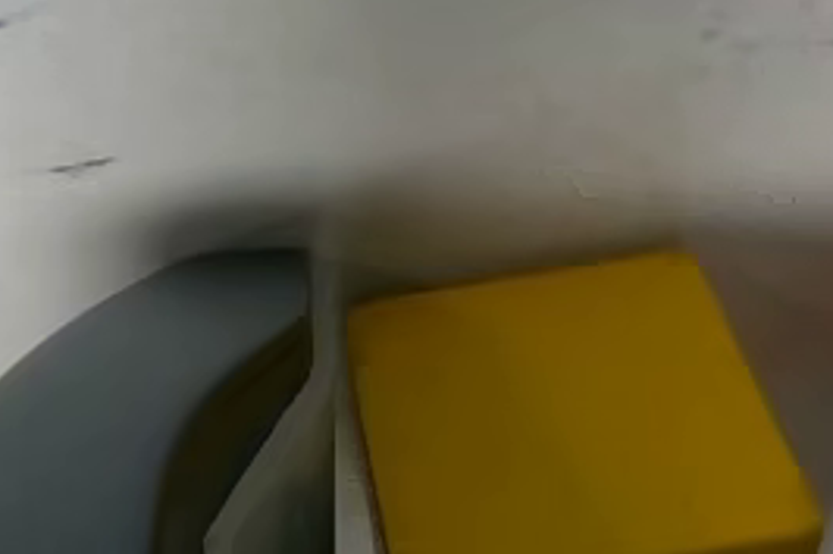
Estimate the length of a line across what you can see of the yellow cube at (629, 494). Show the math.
True size: about 3.8 cm
Edge pixels: (380, 535), (800, 467)
Apparent size = sqrt((800 - 380)^2 + (535 - 467)^2) = 425 px
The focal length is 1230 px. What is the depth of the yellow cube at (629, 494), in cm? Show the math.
Depth = focal length * true size / apparent size = 1230 * 3.8 / 425 = 11.0 cm
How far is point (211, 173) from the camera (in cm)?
11.8
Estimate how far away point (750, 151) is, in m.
0.122
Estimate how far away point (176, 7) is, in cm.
10.6
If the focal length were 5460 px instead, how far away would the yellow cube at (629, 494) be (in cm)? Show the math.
Depth = focal length * true size / apparent size = 5460 * 3.8 / 425 = 48.8 cm
